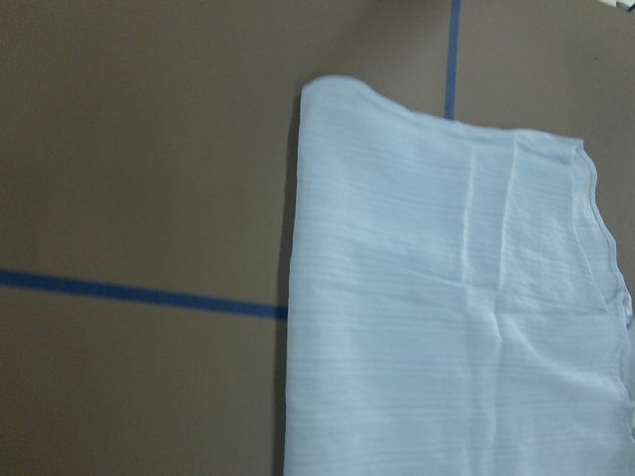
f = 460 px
Input: What depth does the camera see the spot at pixel <433, 179> at? Answer in a sentence.
Output: The camera is separated from the spot at pixel <433, 179> by 38 centimeters.
Input: The spot at pixel <613, 286> — depth? Answer in a sentence.
Output: The depth at the spot at pixel <613, 286> is 44 centimeters.
Input: Can you estimate how far the spot at pixel <613, 286> is from the spot at pixel <39, 362>? Answer in a sentence.
Output: The straight-line distance between the spot at pixel <39, 362> and the spot at pixel <613, 286> is 48 centimeters.
Input: Now find how far the spot at pixel <113, 210> is from the spot at pixel <47, 223>. Answer in a sentence.
Output: The spot at pixel <47, 223> and the spot at pixel <113, 210> sit about 4 centimeters from each other.
